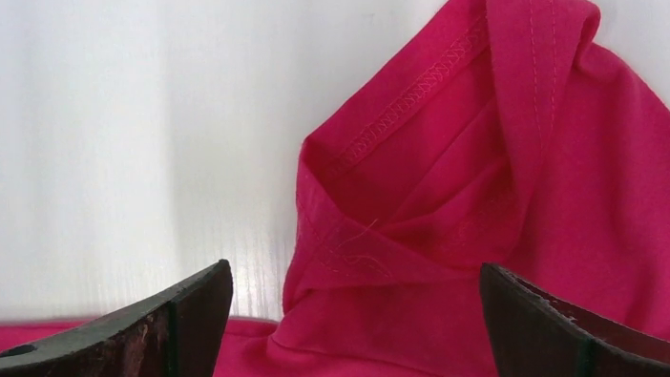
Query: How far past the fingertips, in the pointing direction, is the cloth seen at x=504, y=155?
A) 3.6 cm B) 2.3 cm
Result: A
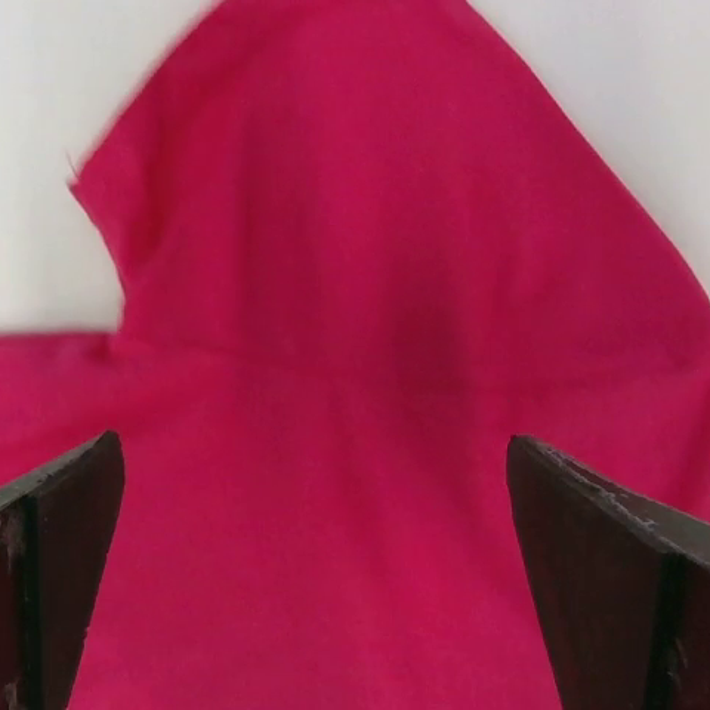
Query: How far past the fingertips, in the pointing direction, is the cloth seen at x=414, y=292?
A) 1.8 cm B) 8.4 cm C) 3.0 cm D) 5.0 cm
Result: B
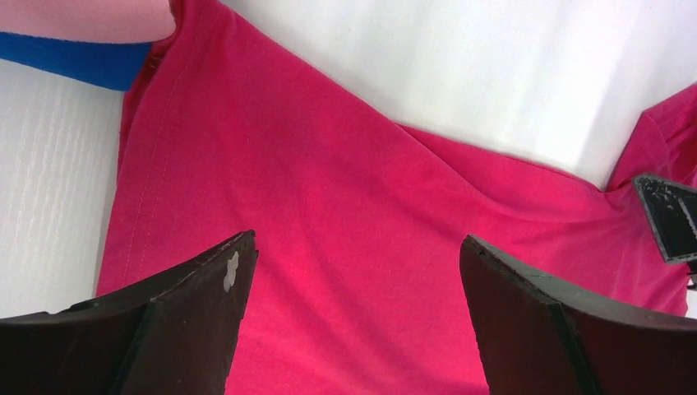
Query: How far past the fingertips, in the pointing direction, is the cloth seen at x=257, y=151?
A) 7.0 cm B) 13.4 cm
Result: A
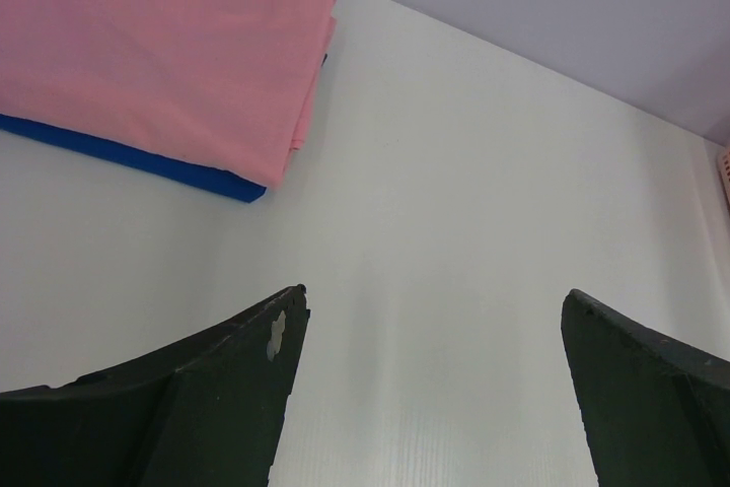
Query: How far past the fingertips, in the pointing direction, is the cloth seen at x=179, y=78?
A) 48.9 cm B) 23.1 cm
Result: B
